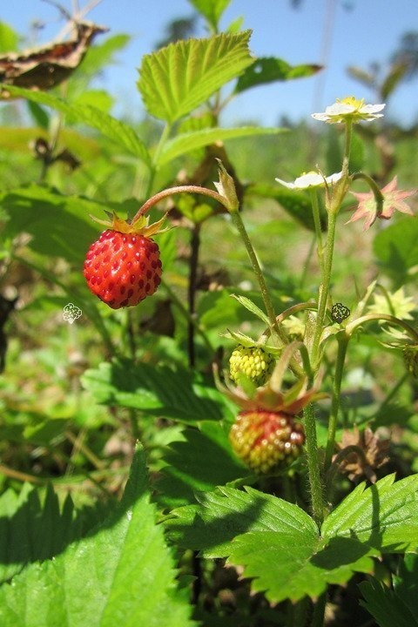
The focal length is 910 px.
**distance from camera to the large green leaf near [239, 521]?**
0.151 m

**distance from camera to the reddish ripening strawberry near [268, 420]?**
0.134 m

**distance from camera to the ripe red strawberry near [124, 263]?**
0.151 m

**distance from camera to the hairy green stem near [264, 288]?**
0.147 m

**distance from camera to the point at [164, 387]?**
0.205 m

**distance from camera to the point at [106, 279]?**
0.151 m

